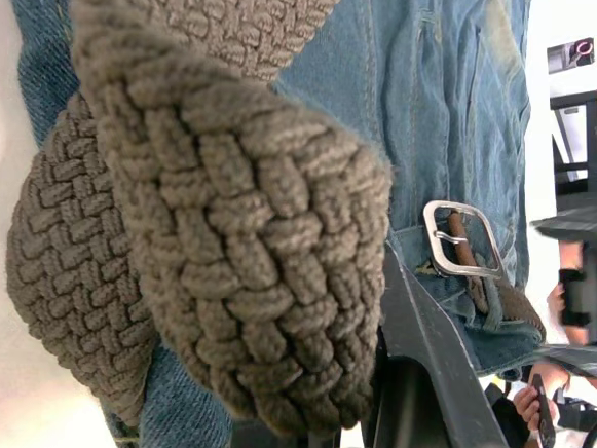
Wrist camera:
how far away is the point at column 262, row 311 from the point at column 277, row 171
(Unit: millimetres) Answer in a sentence.
It's about 19mm.
Estimate how far from the lens the point at column 10, row 314 is. (Unit: millimetres) Answer in a sentence.
The depth is 89mm.
Compute the depth of the point at column 28, row 411 in camera coordinates. (Unit: millimetres) Answer in a sentence.
The camera is 96mm from the point at column 28, row 411.
What depth would a depth sensor at the camera report for the point at column 71, row 196? (Unit: millimetres) Tell me briefly.
Estimated at 84mm.
Along the camera's depth axis, how much farther is the point at column 483, row 179 than the point at column 329, row 139? (Unit: millimetres) Answer in a sentence.
It's 250mm farther away.
I want to know how far the point at column 262, row 311 is from the camera. (Unit: millimetres) Tell me briefly.
Roughly 54mm.
